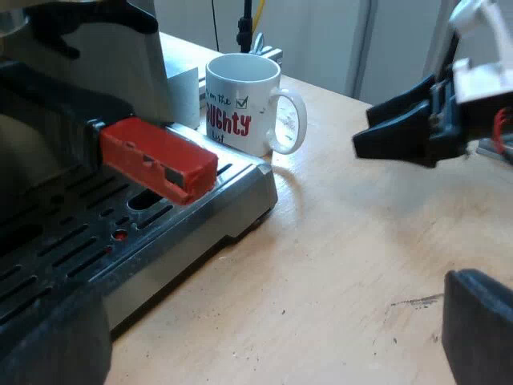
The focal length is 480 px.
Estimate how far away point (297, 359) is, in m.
0.345
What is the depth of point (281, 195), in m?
0.502
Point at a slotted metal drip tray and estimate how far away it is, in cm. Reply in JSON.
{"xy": [97, 228], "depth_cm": 35.5}
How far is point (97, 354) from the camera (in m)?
0.115
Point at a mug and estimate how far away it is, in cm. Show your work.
Position in the image: (243, 92)
Edge pixels: (206, 105), (304, 105)
Size in pixels = 304 - 206 = 98 px
Real size: about 10.6 cm
Distance = focal length * real size / size in pixels = 480 * 10.6 / 98 = 51.9 cm
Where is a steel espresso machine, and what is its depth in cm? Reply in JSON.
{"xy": [120, 198], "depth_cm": 38.7}
